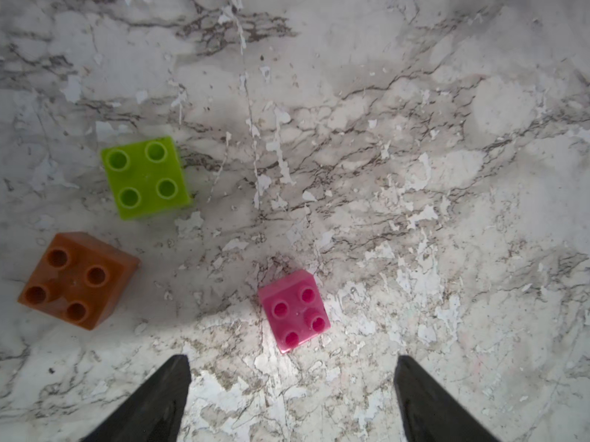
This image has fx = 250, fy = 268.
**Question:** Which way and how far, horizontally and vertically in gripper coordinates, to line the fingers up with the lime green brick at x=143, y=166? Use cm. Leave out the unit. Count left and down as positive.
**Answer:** [6.9, -5.8]

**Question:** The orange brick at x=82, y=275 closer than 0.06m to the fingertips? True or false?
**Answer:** false

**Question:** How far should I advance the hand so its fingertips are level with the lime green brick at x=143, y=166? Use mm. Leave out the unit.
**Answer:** 55

